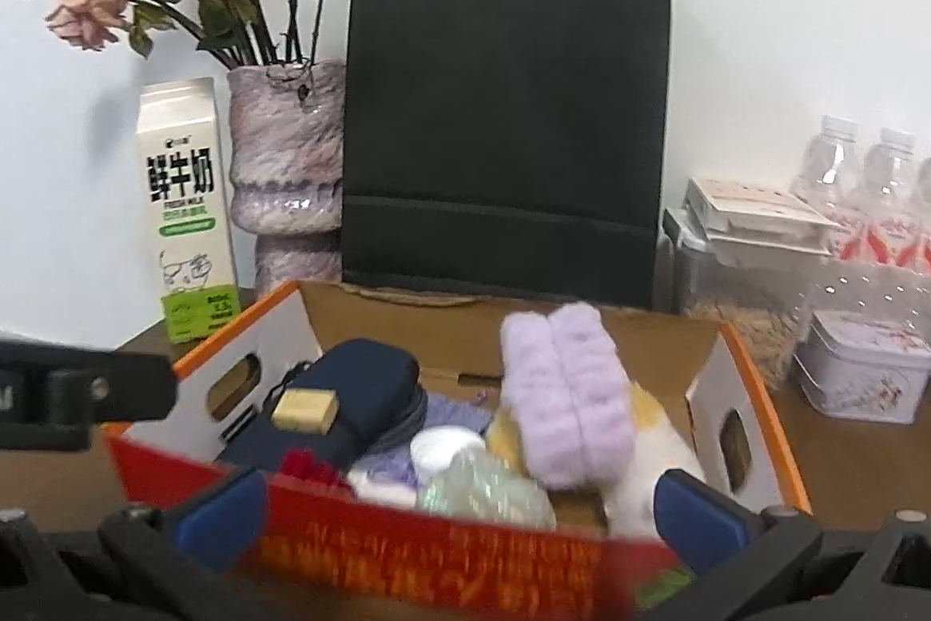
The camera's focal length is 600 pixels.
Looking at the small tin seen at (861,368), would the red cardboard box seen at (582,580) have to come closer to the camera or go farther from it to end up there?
farther
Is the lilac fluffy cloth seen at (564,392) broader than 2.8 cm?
Yes.
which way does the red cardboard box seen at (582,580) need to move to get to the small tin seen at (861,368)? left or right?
right
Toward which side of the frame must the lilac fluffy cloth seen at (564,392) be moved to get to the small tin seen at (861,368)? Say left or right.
right
